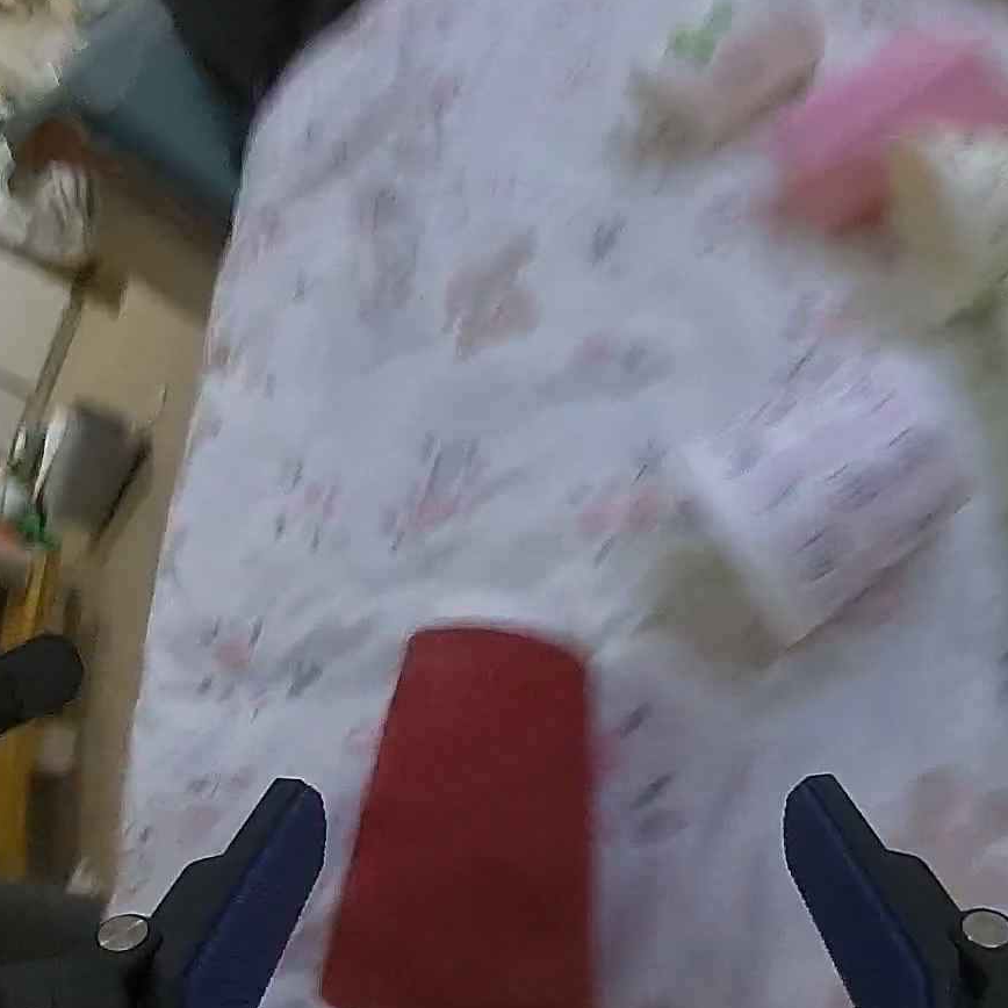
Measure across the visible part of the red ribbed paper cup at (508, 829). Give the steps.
True size: about 6.8 cm
Edge pixels: (354, 829), (596, 829)
Size in the image = 596 - 354 = 242 px
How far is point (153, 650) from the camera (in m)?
0.337
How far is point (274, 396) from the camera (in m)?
0.358
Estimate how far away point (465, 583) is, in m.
0.277
